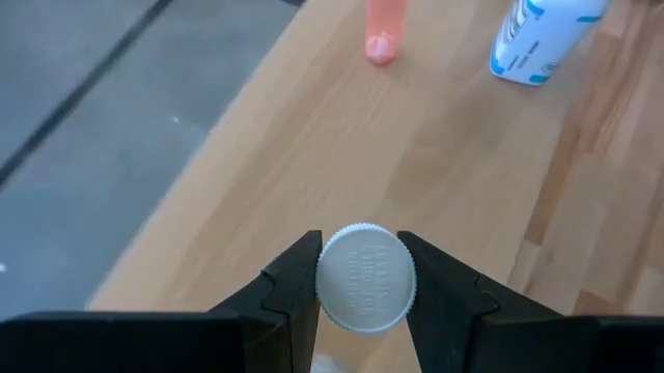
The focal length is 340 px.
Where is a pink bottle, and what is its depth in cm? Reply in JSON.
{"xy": [383, 29], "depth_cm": 20.4}
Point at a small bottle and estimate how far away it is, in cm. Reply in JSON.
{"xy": [364, 277], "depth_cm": 8.4}
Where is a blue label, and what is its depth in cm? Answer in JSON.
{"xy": [537, 38], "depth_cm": 18.1}
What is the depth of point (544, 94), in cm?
21.0
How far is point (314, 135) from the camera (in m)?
0.21
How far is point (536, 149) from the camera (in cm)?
19.9
